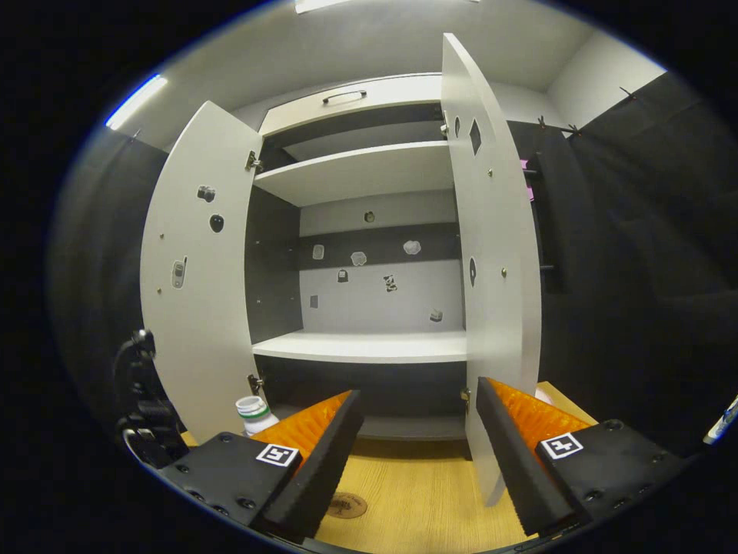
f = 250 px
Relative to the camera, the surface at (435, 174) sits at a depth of 22 inches.
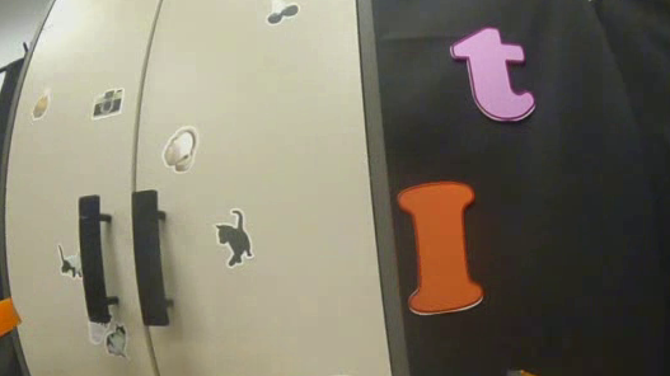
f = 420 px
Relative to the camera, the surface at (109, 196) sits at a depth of 16 inches.
